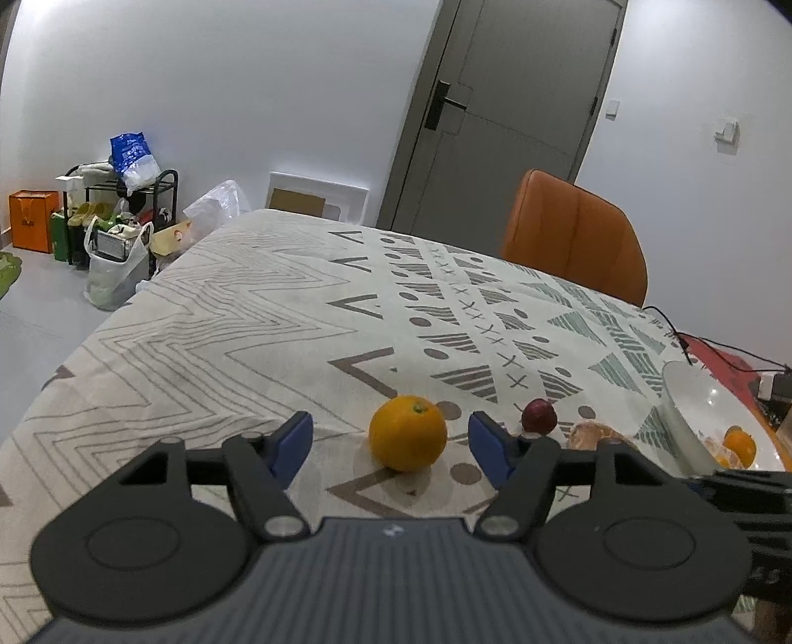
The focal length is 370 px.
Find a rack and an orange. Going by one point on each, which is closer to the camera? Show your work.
Rack: at (166, 182), depth ≈ 137.7 cm
Orange: at (408, 432), depth ≈ 16.2 cm
Depths: 16.2 < 137.7
Closer to the camera: orange
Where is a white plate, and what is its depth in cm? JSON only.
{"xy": [697, 407], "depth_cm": 29.0}
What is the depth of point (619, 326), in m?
0.437
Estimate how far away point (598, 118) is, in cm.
137.0
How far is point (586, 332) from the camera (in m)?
0.377
